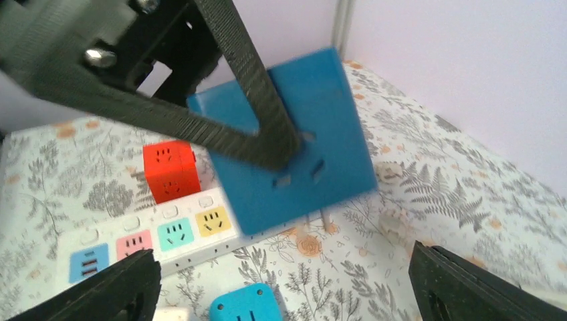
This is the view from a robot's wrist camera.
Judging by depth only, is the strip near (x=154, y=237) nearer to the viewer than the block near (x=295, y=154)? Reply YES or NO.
NO
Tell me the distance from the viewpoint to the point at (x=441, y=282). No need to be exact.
About 82 mm
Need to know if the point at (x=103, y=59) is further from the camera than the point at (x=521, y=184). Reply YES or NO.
NO
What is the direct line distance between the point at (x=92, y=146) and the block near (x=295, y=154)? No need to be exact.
About 461 mm
